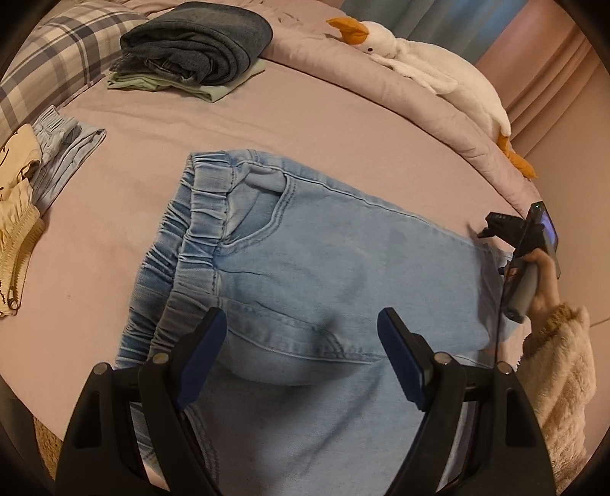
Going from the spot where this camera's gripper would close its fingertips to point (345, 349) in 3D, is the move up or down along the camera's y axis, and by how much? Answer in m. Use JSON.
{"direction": "down", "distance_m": 0.044}

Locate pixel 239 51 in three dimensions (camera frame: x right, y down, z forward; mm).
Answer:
(-91, -278, 233)

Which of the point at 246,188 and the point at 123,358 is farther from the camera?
the point at 246,188

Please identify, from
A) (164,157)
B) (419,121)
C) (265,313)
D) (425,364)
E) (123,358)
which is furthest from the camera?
(419,121)

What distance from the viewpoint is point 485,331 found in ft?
0.78

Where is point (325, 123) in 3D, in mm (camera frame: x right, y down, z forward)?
(32, -191, 321)

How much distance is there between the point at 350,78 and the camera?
1.276 feet

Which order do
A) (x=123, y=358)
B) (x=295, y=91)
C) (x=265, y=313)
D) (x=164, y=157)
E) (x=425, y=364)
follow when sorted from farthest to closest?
(x=295, y=91) → (x=164, y=157) → (x=265, y=313) → (x=123, y=358) → (x=425, y=364)

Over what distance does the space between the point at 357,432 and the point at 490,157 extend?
687 mm

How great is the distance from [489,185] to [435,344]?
1.865 ft

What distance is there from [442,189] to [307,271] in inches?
12.54

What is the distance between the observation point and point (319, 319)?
0.18m

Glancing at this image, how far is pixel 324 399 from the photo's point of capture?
152 mm

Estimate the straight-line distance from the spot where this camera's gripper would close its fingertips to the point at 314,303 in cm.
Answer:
5.2

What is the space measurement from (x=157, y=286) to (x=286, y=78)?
0.43 meters

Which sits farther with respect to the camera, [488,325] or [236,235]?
[488,325]

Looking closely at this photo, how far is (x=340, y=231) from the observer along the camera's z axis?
22.7cm

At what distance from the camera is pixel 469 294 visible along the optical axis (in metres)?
0.26

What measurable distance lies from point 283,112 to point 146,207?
0.768 feet

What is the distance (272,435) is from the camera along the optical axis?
5.11 inches

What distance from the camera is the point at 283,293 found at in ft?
0.58

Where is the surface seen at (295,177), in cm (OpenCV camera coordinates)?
(-0.8, -6.7, 21.4)

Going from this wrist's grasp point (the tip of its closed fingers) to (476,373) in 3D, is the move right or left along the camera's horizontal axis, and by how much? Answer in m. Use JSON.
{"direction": "right", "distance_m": 0.064}

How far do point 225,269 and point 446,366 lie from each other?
15.9 cm

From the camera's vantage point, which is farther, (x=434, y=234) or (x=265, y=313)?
(x=434, y=234)

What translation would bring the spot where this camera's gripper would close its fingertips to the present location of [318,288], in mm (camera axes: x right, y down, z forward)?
(12, -3, 58)

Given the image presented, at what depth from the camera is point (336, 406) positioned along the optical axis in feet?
0.50
